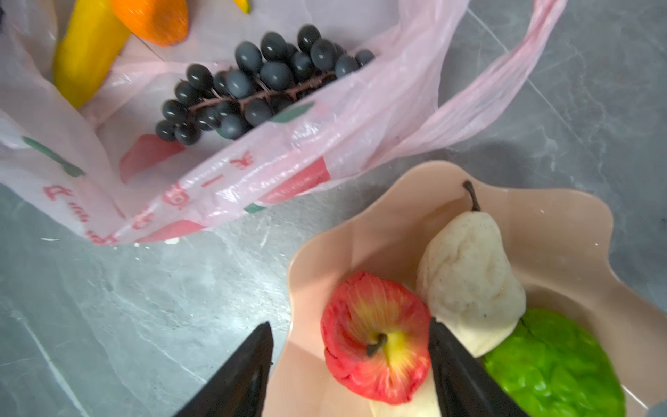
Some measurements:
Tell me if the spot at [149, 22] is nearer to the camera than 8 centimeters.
No
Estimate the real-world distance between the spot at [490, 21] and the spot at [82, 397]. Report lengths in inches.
20 inches
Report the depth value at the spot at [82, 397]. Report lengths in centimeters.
22 centimeters
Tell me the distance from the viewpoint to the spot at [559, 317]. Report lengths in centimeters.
15 centimeters
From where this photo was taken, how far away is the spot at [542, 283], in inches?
7 inches
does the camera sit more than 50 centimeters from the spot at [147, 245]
No
